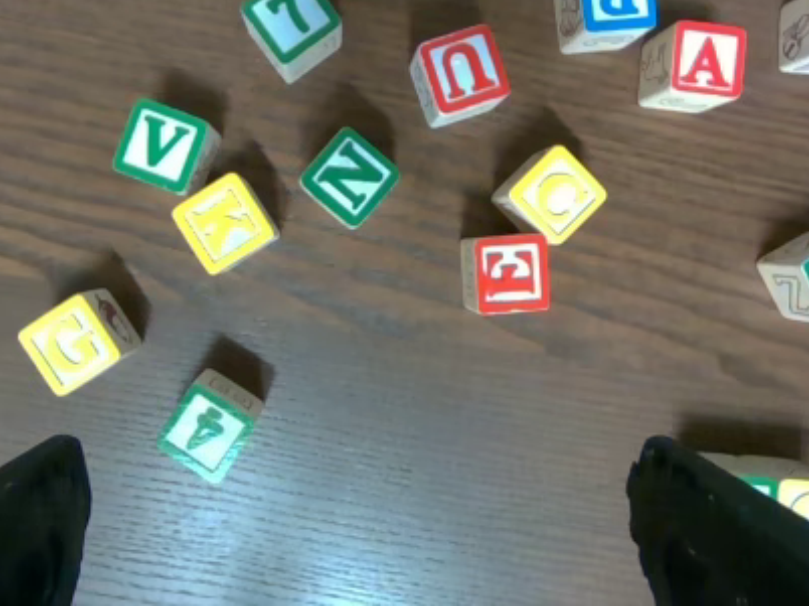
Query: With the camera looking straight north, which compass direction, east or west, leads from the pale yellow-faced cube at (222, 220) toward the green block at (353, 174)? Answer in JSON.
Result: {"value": "east"}
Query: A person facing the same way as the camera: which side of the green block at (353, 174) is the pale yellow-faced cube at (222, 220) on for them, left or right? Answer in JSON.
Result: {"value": "left"}
